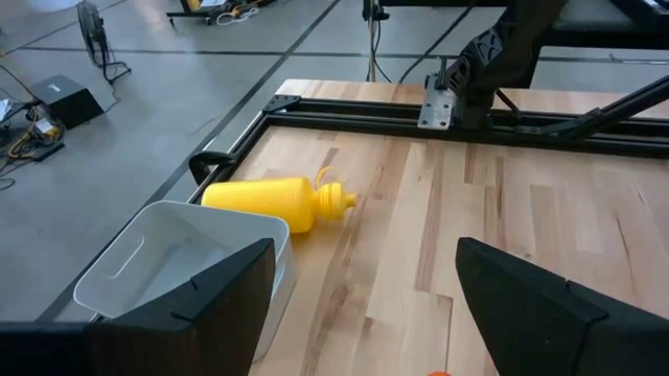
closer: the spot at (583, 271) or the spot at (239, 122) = The spot at (583, 271)
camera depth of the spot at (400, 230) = 43.9 centimeters
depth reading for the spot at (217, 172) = 54.2 centimeters
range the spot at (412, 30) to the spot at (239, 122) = 187.2 centimeters
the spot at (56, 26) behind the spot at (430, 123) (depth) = 392.0 centimeters
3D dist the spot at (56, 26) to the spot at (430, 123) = 591.0 centimeters
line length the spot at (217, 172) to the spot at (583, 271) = 50.8 centimeters
